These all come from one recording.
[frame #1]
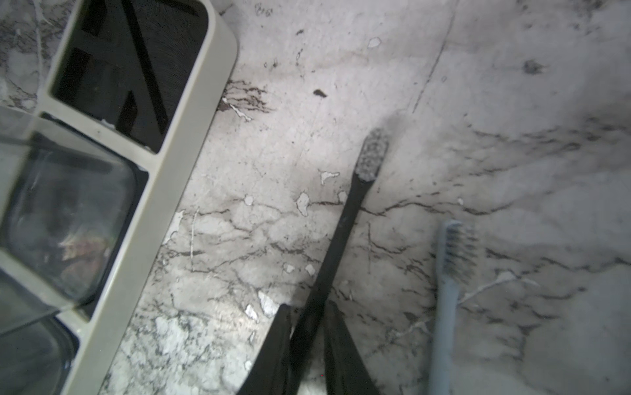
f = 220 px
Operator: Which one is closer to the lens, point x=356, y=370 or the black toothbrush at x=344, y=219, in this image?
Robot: Point x=356, y=370 is in front.
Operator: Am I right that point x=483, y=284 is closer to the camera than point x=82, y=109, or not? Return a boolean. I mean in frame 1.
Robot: True
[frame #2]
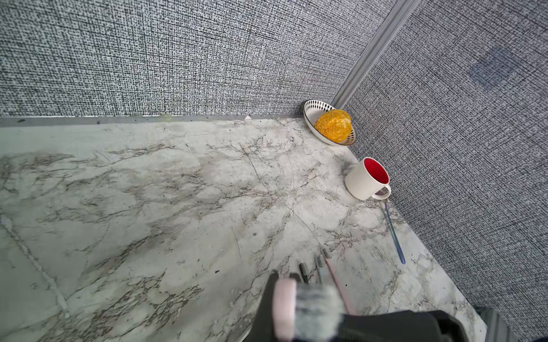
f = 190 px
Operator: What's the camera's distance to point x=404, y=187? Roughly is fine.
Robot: Somewhere near 615 mm.
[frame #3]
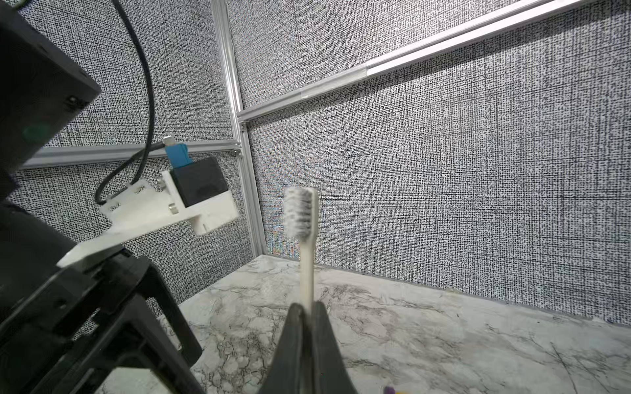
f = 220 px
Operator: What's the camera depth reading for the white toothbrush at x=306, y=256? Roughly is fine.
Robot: Estimated at 85 mm.
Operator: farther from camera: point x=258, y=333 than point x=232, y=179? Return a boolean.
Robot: False
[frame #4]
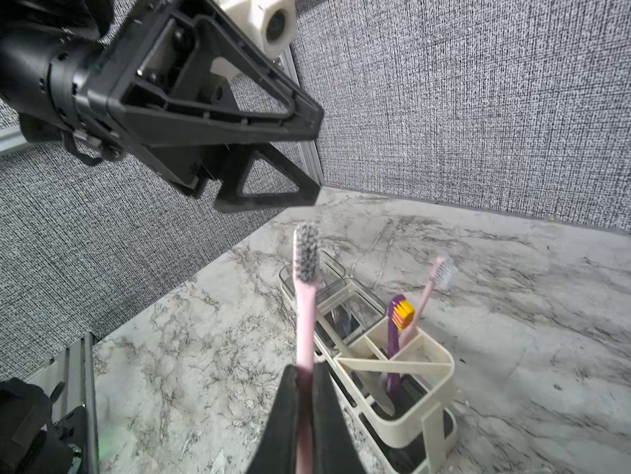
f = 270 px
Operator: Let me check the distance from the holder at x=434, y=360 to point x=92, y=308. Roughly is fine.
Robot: Just about 732 mm.
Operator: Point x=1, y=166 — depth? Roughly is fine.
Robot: Close to 462 mm.
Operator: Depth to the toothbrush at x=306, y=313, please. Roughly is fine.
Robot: It's about 91 mm away.
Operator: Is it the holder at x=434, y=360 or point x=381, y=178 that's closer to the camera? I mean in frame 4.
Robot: Should be the holder at x=434, y=360.
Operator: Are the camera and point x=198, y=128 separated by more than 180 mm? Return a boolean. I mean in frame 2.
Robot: True
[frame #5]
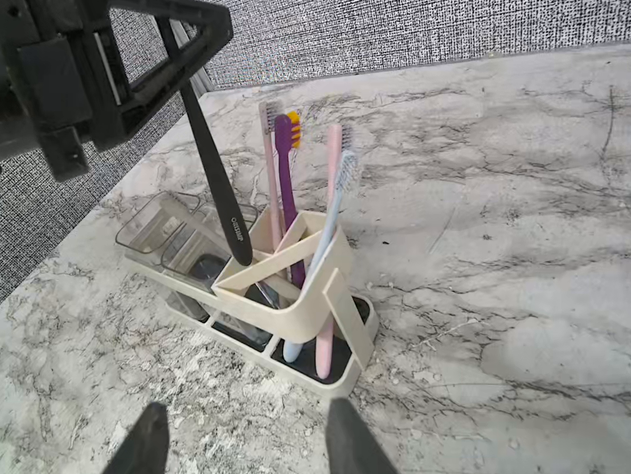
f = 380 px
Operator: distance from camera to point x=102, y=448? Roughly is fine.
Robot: It's about 358 mm away.
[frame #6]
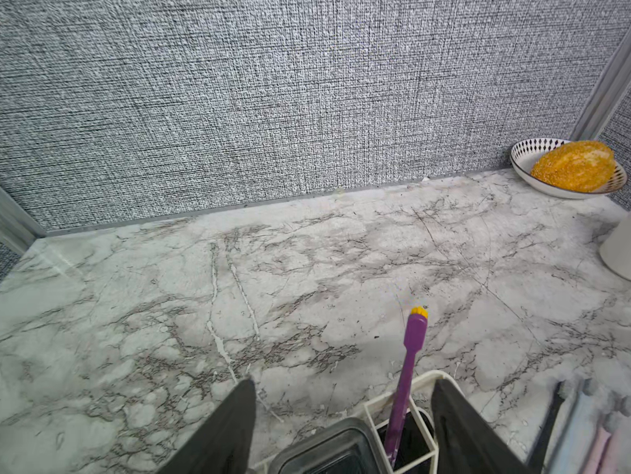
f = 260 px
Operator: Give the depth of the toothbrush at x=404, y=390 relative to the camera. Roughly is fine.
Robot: The camera is 179 mm from the toothbrush at x=404, y=390.
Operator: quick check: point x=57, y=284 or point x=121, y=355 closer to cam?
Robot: Point x=121, y=355, by the look of it.
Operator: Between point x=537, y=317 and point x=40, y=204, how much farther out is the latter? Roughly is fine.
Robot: Around 213 mm deeper.
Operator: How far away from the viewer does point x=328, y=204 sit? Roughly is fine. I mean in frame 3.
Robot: Point x=328, y=204 sits about 645 mm away.
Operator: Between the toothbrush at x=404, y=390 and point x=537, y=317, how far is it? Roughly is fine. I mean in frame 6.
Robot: Somewhere around 278 mm.
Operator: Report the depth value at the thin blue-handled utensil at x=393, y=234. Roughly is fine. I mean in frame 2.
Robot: The depth is 500 mm.
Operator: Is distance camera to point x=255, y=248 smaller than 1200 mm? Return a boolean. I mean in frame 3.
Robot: True
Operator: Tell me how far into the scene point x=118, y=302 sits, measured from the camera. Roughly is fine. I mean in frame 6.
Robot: The depth is 414 mm.
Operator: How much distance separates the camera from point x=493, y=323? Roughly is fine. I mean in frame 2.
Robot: It's about 468 mm away.
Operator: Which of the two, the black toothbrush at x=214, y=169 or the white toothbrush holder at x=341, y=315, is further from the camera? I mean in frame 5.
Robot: The white toothbrush holder.
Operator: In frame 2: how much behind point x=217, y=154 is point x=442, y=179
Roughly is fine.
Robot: That's about 136 mm.
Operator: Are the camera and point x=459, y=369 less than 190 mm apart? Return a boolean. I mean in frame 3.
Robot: False
